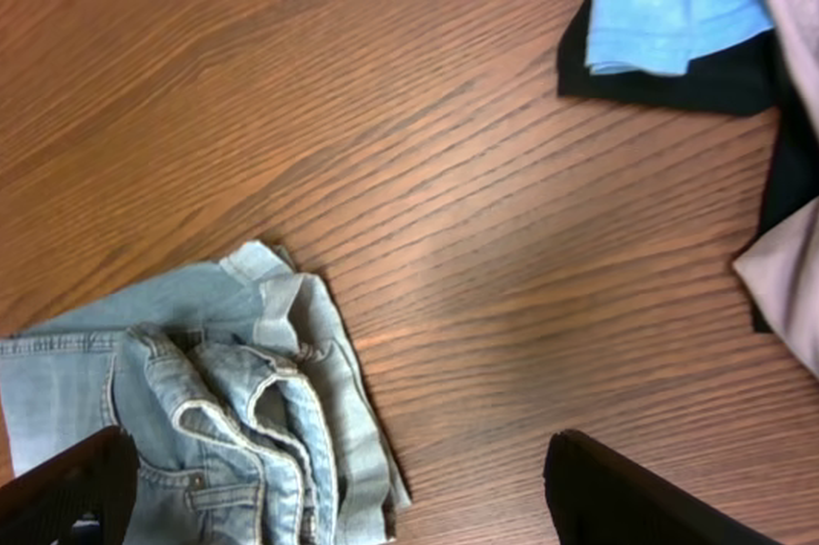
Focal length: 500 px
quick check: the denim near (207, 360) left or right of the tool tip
Left, I think.
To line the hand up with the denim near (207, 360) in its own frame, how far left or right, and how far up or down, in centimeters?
The gripper should go 8.5 centimeters left and 10.8 centimeters down.
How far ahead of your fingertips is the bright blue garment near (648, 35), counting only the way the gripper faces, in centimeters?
18.2 centimeters forward.
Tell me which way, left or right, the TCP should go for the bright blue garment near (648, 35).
From what I can see, right.
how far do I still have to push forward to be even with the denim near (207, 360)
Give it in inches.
About 7.4 inches along the axis.
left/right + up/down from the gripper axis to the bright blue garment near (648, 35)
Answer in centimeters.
Move 14.1 centimeters right and 7.7 centimeters up.
